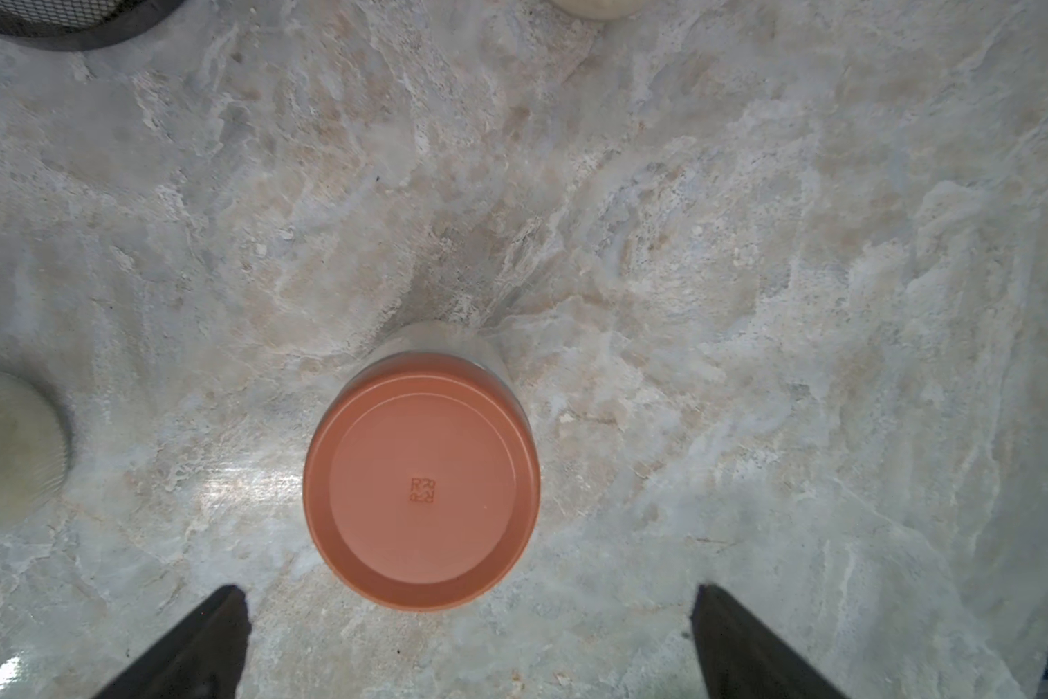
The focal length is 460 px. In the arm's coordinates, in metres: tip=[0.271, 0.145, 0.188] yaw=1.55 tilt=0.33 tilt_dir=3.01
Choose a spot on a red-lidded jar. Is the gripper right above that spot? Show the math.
Red-lidded jar: at (420, 479)
Where the gripper would land: (474, 487)
Offset right in the image ≈ -0.017 m
Offset up in the image ≈ 0.004 m
Image right, in the arm's axes = (cos(yaw), sin(yaw)) = (cos(1.55), sin(1.55)) = (0.021, 1.000)
Image up, in the arm's axes = (-sin(yaw), cos(yaw)) = (-1.000, 0.021)
Move = offset right × image right + offset up × image up = -0.017 × (0.021, 1.000) + 0.004 × (-1.000, 0.021) = (-0.004, -0.017) m
Target = tip + move = (0.271, 0.145) + (-0.004, -0.017) = (0.267, 0.128) m
Length of the move = √((-0.004)² + (-0.017)²) = 0.017 m
Lined up (within 0.02 m)? 0.017 < 0.02, so yes
